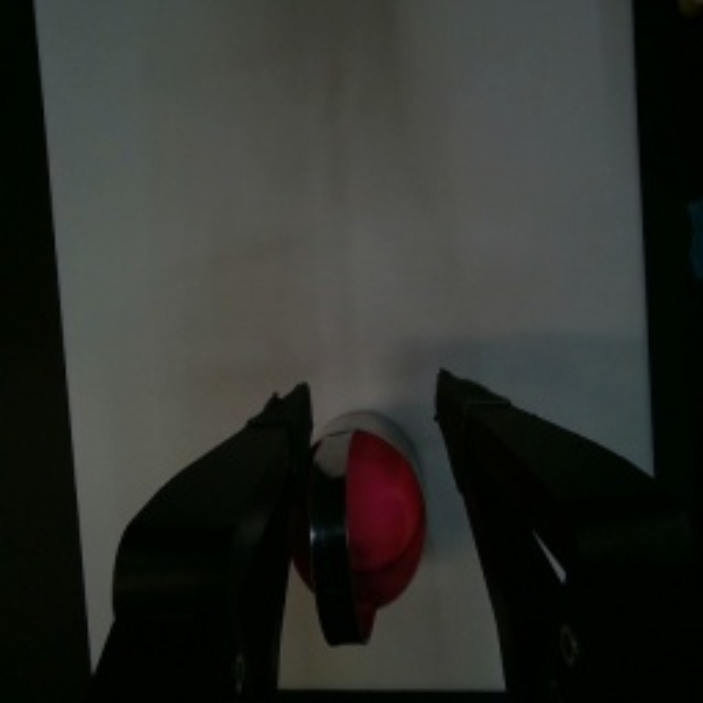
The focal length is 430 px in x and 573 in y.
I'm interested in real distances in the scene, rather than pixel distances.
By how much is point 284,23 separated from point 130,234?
0.102 meters

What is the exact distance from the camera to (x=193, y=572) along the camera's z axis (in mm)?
71

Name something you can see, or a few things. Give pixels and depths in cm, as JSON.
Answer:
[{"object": "red dough disc", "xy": [372, 520], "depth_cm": 15.4}]

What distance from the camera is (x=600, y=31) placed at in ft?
0.572

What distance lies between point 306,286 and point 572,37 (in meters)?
0.136

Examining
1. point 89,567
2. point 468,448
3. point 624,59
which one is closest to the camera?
point 468,448

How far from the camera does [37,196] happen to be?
20.9 centimetres

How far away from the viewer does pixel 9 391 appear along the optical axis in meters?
0.216

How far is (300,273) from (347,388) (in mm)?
44

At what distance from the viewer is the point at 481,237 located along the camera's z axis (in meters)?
0.183

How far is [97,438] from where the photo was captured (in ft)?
0.685

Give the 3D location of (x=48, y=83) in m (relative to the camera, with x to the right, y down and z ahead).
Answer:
(-0.146, -0.097, 0.206)

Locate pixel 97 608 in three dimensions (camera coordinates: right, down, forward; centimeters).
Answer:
(-12.7, 9.6, 21.3)

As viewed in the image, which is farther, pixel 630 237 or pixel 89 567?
pixel 89 567

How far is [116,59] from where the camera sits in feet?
0.658

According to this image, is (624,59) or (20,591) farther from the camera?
(20,591)

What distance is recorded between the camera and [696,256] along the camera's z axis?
17.3 centimetres

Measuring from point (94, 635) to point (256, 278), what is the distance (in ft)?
0.521
